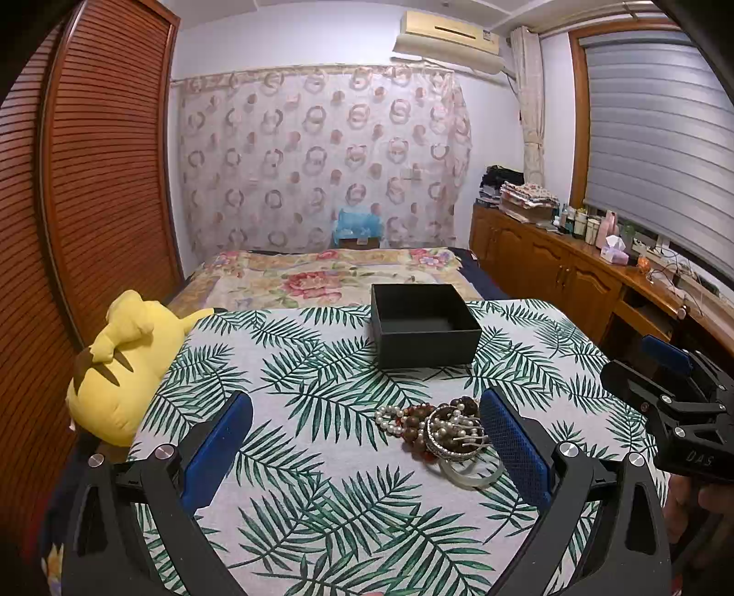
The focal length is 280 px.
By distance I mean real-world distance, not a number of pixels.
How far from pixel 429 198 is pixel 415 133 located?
54.2 cm

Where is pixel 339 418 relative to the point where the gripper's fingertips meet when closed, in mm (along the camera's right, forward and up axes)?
(-28, 151, -77)

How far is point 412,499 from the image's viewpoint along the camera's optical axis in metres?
0.204

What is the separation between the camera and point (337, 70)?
1.504 m

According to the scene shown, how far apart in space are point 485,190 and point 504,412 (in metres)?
2.385

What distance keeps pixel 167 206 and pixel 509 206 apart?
2.090 m

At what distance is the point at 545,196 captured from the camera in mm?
1492

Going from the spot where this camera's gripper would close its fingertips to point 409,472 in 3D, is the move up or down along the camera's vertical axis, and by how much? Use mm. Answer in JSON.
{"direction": "down", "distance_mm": 113}

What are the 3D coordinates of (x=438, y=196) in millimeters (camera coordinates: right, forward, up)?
(575, 2073, 923)

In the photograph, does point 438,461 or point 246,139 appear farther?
point 246,139

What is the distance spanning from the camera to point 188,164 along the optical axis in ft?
5.416

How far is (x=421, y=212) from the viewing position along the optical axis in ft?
6.975

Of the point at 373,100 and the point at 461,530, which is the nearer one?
the point at 461,530

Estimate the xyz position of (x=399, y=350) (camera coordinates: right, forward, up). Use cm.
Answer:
(3.9, 33.2, -4.6)

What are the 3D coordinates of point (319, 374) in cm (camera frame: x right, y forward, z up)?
(-5.8, 33.7, -7.7)

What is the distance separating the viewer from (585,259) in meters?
1.105

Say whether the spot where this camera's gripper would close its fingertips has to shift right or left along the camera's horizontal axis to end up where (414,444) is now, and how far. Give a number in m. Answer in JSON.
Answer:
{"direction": "right", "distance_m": 0.045}

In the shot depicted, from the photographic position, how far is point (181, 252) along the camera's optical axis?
1.992 meters

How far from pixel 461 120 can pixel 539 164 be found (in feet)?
2.317

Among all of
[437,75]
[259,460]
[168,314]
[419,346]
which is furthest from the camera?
[437,75]

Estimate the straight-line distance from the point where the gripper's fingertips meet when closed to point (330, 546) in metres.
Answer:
0.156

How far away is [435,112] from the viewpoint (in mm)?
1736

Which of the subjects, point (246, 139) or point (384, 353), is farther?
point (246, 139)

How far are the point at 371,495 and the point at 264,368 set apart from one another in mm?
209

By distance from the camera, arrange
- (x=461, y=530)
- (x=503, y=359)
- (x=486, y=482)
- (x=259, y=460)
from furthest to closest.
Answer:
1. (x=503, y=359)
2. (x=259, y=460)
3. (x=486, y=482)
4. (x=461, y=530)

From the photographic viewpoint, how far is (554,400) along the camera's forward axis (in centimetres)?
29.2

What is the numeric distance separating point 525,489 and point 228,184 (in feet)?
7.551
